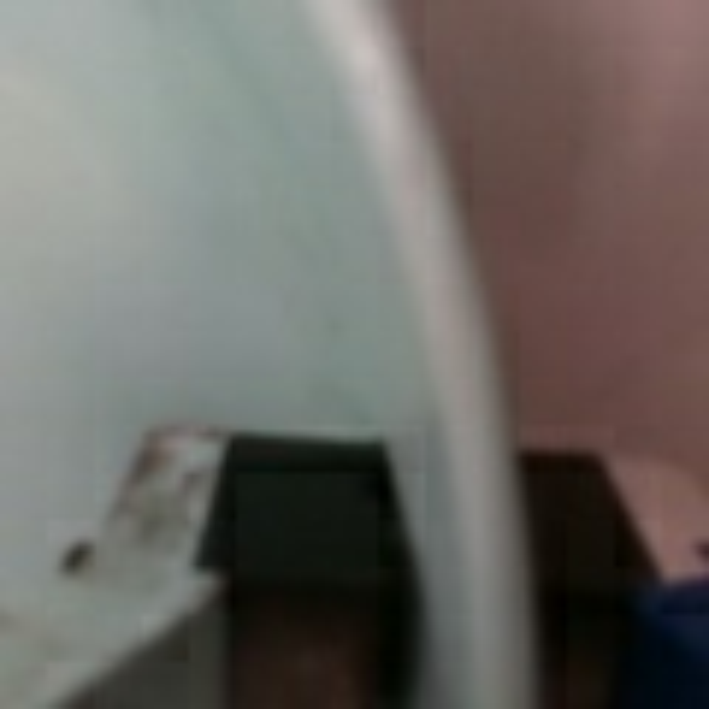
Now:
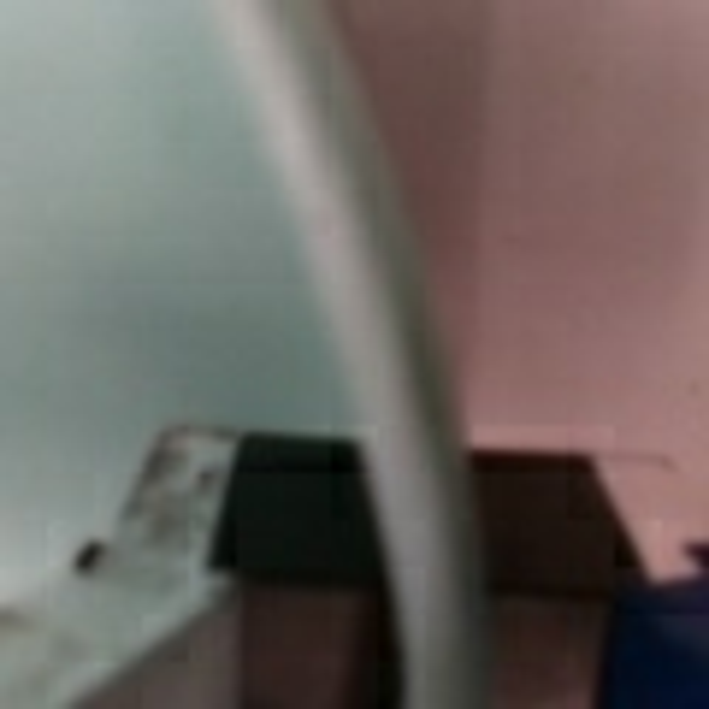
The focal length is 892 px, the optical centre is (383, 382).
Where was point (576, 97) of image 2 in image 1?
out of view
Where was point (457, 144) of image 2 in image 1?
out of view
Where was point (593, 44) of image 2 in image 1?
out of view
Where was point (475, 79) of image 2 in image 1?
out of view
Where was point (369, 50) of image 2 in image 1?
out of view
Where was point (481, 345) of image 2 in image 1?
out of view
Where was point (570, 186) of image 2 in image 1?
out of view
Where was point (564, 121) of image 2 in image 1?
out of view
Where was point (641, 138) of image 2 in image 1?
out of view
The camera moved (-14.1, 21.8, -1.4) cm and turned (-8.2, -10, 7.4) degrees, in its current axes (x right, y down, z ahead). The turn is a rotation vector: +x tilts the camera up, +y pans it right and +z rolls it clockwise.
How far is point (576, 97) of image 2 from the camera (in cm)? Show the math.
Match in image 1: out of view, so can't triangulate
Depth by eye ≈ 20.8 cm
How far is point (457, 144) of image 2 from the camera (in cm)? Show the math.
Match in image 1: out of view, so can't triangulate
Depth by eye ≈ 21.8 cm
